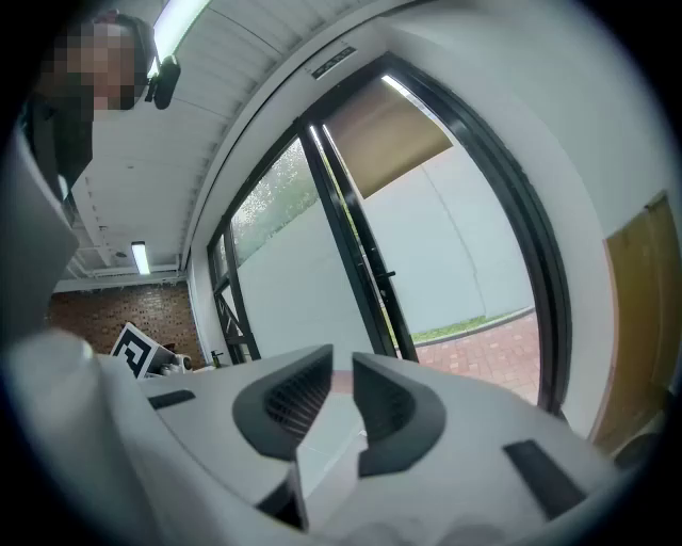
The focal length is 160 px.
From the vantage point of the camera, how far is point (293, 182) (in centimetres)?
118.9

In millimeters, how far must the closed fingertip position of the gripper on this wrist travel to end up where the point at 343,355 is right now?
1024

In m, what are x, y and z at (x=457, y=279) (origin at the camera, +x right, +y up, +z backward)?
(0.533, -0.054, -0.658)

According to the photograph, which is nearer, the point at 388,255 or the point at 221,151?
the point at 388,255

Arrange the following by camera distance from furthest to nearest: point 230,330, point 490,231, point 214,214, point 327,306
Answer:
point 230,330 → point 214,214 → point 327,306 → point 490,231

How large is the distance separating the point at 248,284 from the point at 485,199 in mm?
2064

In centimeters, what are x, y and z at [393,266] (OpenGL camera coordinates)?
(26.4, 1.2, -82.8)

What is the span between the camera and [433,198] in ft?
2.28

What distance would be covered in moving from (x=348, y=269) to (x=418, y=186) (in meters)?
0.57

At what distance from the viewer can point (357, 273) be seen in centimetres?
82.4

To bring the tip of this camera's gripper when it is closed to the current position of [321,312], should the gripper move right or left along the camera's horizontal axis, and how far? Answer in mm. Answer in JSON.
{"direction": "left", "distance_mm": 150}

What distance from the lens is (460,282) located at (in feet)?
2.13

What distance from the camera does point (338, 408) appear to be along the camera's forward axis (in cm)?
68.8

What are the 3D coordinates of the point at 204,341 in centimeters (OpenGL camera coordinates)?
(-225.4, -118.2, -194.5)

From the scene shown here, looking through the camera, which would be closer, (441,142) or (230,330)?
(441,142)

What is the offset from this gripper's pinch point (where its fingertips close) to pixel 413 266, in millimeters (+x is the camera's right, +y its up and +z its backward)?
(361, 65, -665)

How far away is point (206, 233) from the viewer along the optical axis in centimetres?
198.6

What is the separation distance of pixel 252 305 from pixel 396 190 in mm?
1749

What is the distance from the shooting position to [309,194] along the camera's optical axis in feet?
3.59

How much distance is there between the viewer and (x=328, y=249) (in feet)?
3.31

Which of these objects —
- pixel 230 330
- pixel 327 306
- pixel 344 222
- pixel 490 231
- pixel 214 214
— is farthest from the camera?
pixel 230 330

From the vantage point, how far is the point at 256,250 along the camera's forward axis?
1502 mm

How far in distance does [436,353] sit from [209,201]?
134.11 inches

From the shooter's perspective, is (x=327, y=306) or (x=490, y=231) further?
(x=327, y=306)

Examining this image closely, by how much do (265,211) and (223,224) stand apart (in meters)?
1.08

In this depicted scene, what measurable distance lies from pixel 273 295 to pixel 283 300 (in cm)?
15.9

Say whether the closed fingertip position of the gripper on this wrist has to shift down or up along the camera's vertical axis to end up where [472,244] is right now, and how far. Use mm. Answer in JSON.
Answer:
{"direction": "up", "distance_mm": 161}
